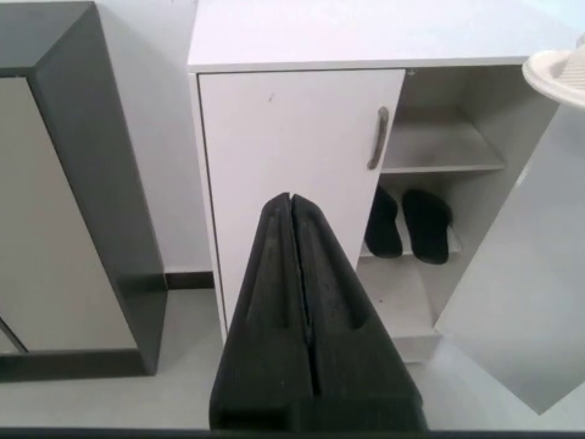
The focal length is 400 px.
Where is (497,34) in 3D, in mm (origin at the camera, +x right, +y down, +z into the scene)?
(259, -235, 525)

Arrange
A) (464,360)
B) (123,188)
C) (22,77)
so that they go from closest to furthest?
1. (22,77)
2. (123,188)
3. (464,360)

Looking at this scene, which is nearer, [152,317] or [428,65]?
[428,65]

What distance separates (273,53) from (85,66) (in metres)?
0.295

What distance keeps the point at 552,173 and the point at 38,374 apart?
1053 mm

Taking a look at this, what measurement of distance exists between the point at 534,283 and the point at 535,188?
0.158 meters

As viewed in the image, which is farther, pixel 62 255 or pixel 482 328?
pixel 482 328

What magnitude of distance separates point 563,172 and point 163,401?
84.7cm

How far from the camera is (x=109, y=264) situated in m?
0.627

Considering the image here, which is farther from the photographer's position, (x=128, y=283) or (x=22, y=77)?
(x=128, y=283)

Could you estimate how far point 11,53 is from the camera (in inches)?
16.97

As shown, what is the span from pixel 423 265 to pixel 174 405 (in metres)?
0.646

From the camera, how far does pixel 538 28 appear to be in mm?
549

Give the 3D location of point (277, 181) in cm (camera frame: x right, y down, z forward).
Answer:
(-2.3, -5.3, 54.3)

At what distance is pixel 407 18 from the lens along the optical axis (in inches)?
22.00

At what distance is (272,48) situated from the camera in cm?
46.3

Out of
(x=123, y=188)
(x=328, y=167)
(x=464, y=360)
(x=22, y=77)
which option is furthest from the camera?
(x=464, y=360)

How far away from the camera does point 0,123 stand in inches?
17.22

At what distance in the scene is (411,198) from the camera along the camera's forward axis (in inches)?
33.60

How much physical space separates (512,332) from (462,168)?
0.309 meters

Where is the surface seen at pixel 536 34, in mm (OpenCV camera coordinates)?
(309, -235, 529)

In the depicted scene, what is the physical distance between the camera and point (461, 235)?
2.536 feet

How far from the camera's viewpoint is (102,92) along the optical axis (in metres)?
0.617
